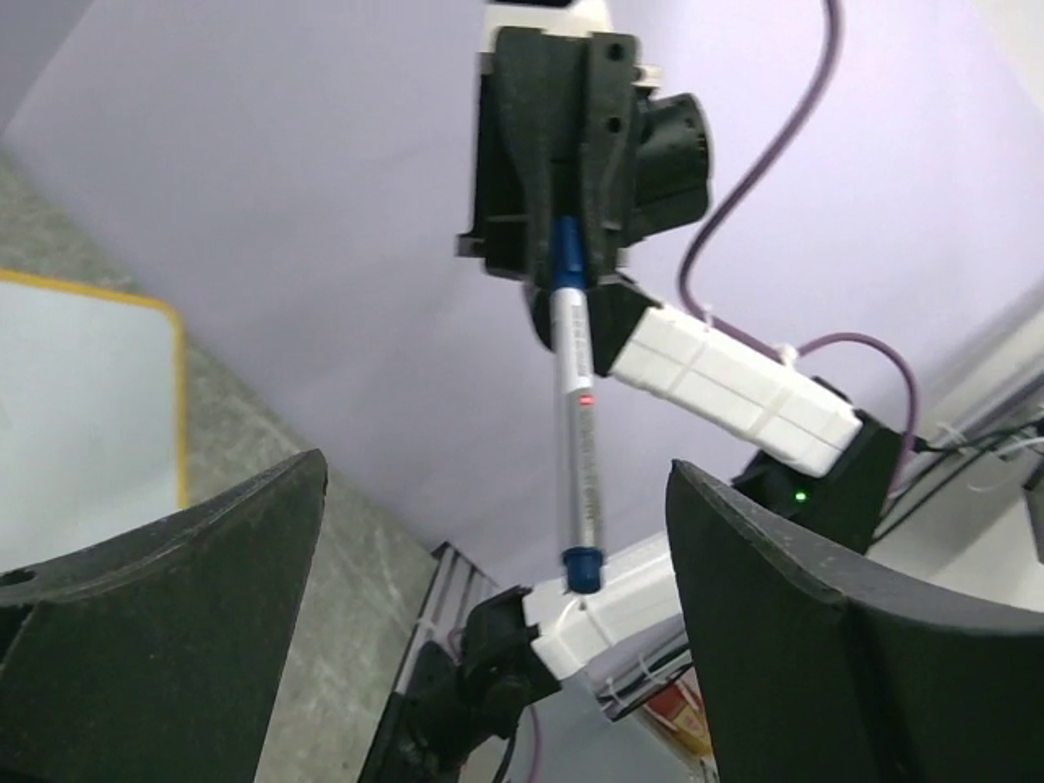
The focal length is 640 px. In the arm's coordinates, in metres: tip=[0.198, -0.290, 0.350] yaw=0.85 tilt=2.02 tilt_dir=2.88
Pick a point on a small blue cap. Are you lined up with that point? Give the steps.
Small blue cap: pixel (584, 561)
Where the gripper would land if lowered vertically: below the picture
Error right in the picture ≈ 0.027 m
Error up in the picture ≈ -0.011 m (measured parallel to the ground, though from here the point appears above the landing spot)
Picture right, in the arm's axes = (cos(yaw), sin(yaw)) = (cos(0.85), sin(0.85)) = (0.660, 0.751)
Picture up, in the arm's axes = (-sin(yaw), cos(yaw)) = (-0.751, 0.660)
Move = error right × picture right + error up × picture up = 0.027 × (0.660, 0.751) + (-0.011) × (-0.751, 0.660) = (0.026, 0.013) m
Goal = tip + move = (0.198, -0.290) + (0.026, 0.013) = (0.224, -0.277) m
Distance to move = √(0.026² + 0.013²) = 0.029 m
Lined up (within 0.02 m)? 0.029 ≥ 0.02, so no
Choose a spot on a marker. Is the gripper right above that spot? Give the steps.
Marker: pixel (571, 327)
Where the gripper would land if lowered vertically: below the picture
Error right in the picture ≈ -0.003 m
Error up in the picture ≈ 0.048 m
Picture right, in the arm's axes = (cos(yaw), sin(yaw)) = (cos(0.85), sin(0.85)) = (0.660, 0.751)
Picture up, in the arm's axes = (-sin(yaw), cos(yaw)) = (-0.751, 0.660)
Move = error right × picture right + error up × picture up = -0.003 × (0.660, 0.751) + 0.048 × (-0.751, 0.660) = (-0.038, 0.029) m
Goal = tip + move = (0.198, -0.290) + (-0.038, 0.029) = (0.160, -0.261) m
Distance to move = √((-0.038)² + 0.029²) = 0.048 m
Lined up (within 0.02 m)? 0.048 ≥ 0.02, so no
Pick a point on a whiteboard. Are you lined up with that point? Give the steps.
Whiteboard: pixel (92, 400)
Where the gripper would land if lowered vertically: below the picture
Error right in the picture ≈ -0.157 m
Error up in the picture ≈ 0.229 m
Picture right, in the arm's axes = (cos(yaw), sin(yaw)) = (cos(0.85), sin(0.85)) = (0.660, 0.751)
Picture up, in the arm's axes = (-sin(yaw), cos(yaw)) = (-0.751, 0.660)
Move = error right × picture right + error up × picture up = -0.157 × (0.660, 0.751) + 0.229 × (-0.751, 0.660) = (-0.276, 0.033) m
Goal = tip + move = (0.198, -0.290) + (-0.276, 0.033) = (-0.078, -0.257) m
Distance to move = √((-0.276)² + 0.033²) = 0.278 m
Lined up (within 0.02 m)? 0.278 ≥ 0.02, so no
